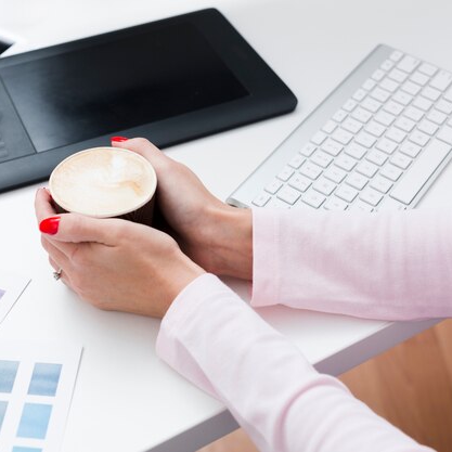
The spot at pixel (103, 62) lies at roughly 119.0 cm from the camera.
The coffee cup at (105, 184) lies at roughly 96.0 cm from the camera.
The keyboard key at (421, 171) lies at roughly 105.8 cm from the camera.
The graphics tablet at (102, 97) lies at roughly 114.4 cm from the camera.
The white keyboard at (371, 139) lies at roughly 108.7 cm from the camera.
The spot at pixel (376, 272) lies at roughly 96.4 cm from the camera.
